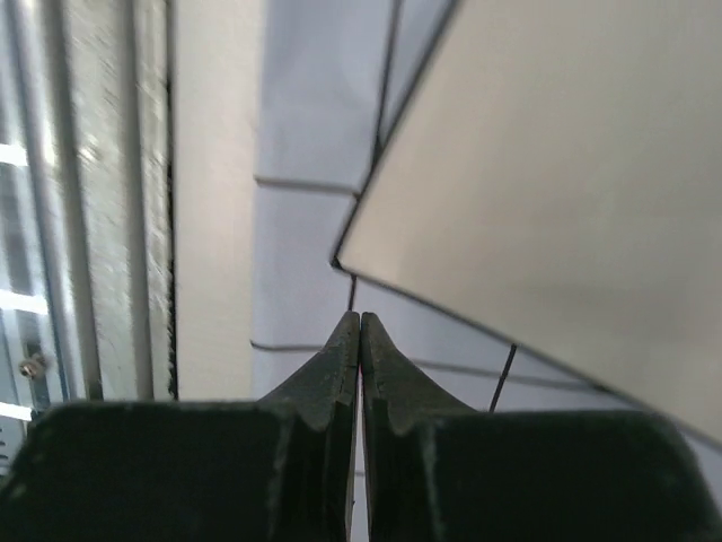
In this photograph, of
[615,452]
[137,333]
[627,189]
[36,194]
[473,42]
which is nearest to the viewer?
[615,452]

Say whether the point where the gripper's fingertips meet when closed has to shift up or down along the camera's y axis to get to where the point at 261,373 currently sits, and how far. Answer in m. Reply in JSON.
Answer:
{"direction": "down", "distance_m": 0.037}

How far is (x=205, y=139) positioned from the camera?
7.43 inches

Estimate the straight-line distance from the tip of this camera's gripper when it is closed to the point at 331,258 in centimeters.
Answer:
6.3

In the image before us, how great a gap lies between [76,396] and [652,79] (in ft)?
1.04

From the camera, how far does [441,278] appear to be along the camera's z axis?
193 mm

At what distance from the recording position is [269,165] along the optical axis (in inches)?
7.43

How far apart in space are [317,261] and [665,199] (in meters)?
0.15

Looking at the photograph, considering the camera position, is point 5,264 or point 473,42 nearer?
point 473,42

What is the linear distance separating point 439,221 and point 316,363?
10.3 centimetres

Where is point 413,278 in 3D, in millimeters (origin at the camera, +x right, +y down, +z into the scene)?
(21, 3, 192)

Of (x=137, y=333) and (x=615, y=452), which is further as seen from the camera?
(x=137, y=333)

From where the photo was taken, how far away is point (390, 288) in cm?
20.2

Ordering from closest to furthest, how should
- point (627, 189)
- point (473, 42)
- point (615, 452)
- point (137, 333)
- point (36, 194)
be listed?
1. point (615, 452)
2. point (473, 42)
3. point (627, 189)
4. point (36, 194)
5. point (137, 333)

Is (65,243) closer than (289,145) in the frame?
No

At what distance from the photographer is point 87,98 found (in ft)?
0.61

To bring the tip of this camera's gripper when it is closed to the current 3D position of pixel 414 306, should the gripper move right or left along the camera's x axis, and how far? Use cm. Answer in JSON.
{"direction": "right", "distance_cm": 2.6}

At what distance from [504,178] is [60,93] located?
189 mm

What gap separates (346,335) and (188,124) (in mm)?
127

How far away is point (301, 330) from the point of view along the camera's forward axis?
8.76 inches

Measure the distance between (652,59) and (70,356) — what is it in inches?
11.90

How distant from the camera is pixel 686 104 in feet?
0.54

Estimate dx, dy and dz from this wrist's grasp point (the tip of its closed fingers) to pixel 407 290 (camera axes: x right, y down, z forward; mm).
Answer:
(21, -8, 44)

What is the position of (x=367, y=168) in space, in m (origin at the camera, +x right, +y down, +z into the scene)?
(0.001, -0.043, 0.187)

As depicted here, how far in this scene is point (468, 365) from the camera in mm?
225

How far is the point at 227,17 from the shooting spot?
0.17 meters

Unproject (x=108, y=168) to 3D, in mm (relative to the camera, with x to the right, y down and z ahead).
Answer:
(-115, -46, 196)
